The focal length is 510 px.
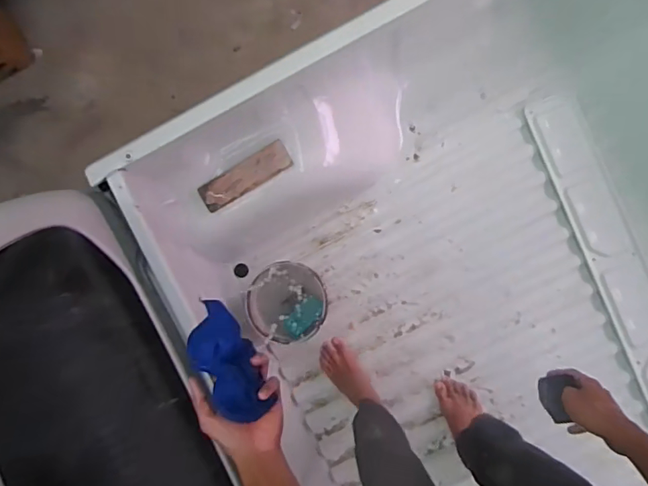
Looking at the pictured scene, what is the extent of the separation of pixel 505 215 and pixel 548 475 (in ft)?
2.767

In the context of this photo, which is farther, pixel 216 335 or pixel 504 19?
pixel 504 19

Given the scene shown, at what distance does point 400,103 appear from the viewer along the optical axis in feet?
4.607

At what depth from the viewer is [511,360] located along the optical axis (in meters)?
1.386

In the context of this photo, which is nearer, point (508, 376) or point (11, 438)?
point (11, 438)

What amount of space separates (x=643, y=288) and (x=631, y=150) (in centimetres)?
38.2

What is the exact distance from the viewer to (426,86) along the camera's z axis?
54.78 inches

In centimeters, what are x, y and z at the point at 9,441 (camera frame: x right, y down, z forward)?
(-40.6, 25.5, 65.6)

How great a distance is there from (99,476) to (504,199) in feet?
3.800

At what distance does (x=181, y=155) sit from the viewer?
1.127m

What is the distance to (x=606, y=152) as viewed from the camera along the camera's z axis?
4.505 feet

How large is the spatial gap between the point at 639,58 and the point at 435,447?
116.0 cm

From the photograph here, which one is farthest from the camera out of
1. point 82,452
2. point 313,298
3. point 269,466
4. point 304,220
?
point 304,220

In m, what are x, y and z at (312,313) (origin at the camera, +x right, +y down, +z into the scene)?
(-0.028, 0.177, 1.287)

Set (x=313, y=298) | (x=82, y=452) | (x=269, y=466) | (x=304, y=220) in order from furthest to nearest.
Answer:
(x=304, y=220) → (x=313, y=298) → (x=82, y=452) → (x=269, y=466)

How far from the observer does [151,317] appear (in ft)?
3.447

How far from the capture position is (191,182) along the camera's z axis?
1.180 m

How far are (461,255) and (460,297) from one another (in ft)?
0.385

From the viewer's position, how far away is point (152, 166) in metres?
1.076

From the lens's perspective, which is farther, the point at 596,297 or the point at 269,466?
the point at 596,297

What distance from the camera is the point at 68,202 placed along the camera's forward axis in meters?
0.963

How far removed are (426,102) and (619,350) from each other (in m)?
0.838

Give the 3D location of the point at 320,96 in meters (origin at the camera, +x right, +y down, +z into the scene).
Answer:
(-0.008, -0.380, 1.319)
